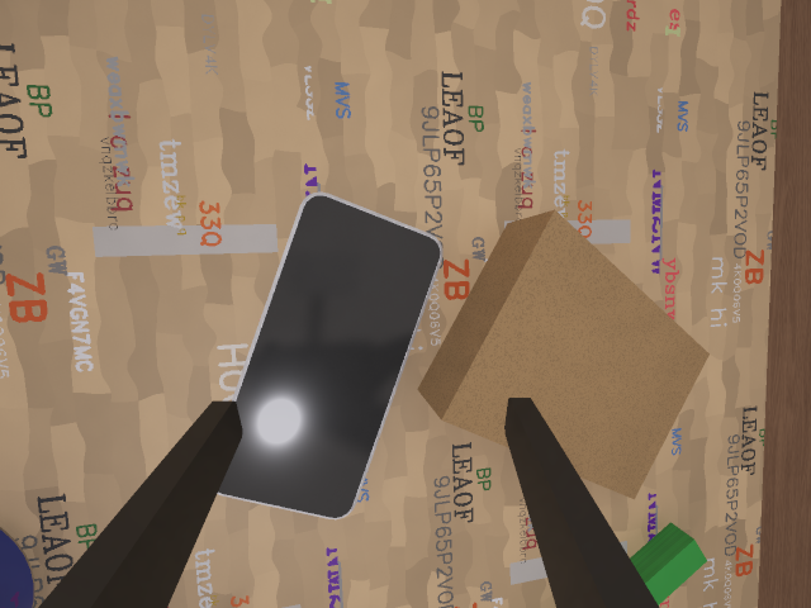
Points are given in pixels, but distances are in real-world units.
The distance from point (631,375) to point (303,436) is 0.178 m.
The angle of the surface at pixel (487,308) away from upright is 0 degrees.
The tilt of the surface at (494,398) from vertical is 74 degrees.
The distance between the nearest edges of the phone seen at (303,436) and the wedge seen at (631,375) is 0.013 m.
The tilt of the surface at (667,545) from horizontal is 90 degrees.
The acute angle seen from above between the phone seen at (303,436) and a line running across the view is 70 degrees.
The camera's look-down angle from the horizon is 78 degrees.
